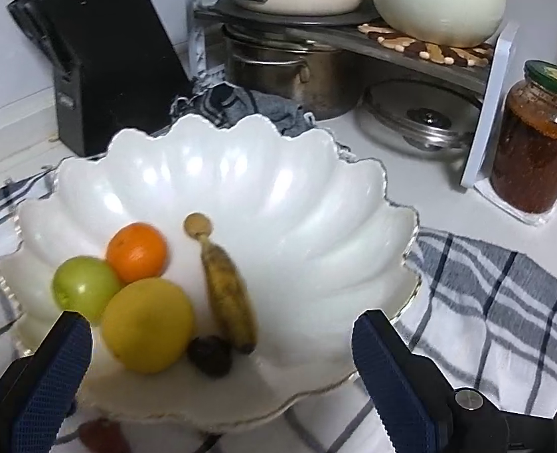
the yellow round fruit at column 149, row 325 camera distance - 21.6 centimetres
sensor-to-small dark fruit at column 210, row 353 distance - 23.5 centimetres
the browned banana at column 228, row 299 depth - 25.5 centimetres
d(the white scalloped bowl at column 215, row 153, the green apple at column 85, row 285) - 17.8 centimetres
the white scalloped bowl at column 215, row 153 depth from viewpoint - 36.6 centimetres
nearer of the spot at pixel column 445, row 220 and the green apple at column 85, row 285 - the green apple at column 85, row 285
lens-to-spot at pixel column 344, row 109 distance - 52.4 centimetres
